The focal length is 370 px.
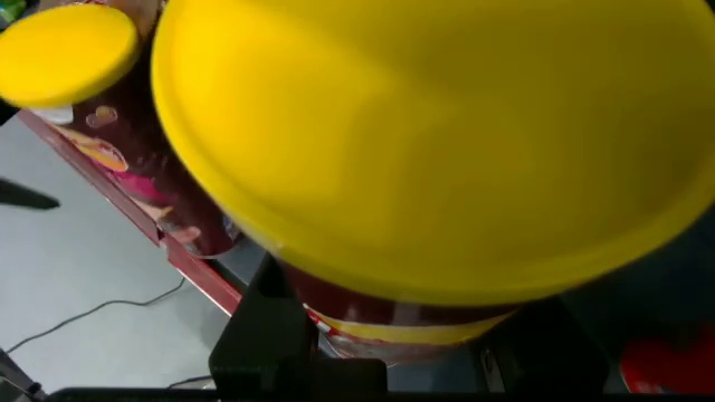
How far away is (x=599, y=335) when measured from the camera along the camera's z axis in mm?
297

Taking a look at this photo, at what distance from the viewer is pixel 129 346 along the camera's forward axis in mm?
1194

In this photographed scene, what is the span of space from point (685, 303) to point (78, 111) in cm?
42.4

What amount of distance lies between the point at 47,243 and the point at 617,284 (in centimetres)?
169.8

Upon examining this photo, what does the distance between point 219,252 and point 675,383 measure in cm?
32.9

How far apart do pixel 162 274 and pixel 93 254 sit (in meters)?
0.289

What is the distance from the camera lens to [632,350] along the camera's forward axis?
0.265 m

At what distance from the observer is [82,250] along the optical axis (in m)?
1.329

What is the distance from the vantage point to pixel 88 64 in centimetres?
15.9

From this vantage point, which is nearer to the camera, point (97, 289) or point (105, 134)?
point (105, 134)

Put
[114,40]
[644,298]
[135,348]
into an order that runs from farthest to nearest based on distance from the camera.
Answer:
[135,348]
[644,298]
[114,40]

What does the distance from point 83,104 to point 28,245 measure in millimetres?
1617

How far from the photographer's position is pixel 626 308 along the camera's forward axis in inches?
11.81

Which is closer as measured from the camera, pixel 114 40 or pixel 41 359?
pixel 114 40

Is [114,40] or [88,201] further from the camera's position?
[88,201]

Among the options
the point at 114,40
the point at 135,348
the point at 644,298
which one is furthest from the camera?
the point at 135,348

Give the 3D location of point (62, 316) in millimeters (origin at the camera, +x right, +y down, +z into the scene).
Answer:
(-987, 387, 1246)

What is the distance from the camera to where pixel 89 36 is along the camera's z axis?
0.551 ft

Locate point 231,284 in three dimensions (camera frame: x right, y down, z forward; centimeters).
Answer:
(-11.0, 7.4, 32.9)

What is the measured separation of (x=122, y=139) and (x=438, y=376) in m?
0.264

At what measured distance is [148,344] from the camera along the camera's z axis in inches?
46.86

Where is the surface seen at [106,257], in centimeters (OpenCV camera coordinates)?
(-88.3, 19.8, 131.2)

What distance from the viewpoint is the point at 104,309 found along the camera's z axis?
124.8 cm
